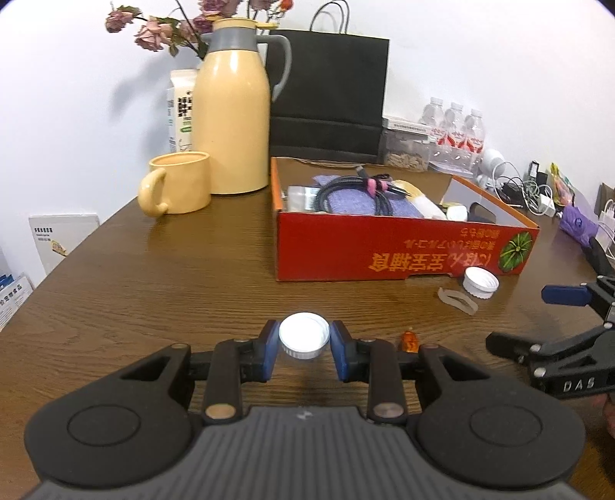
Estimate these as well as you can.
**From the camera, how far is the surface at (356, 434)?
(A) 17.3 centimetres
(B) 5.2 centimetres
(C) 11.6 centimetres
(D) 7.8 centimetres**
B

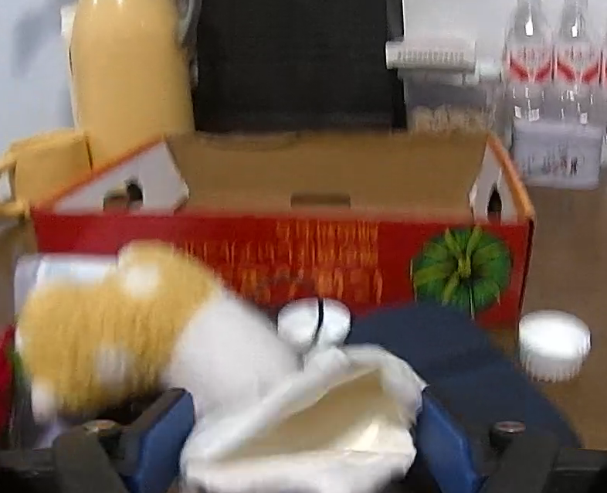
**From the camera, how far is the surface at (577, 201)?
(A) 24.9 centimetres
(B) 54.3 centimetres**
B

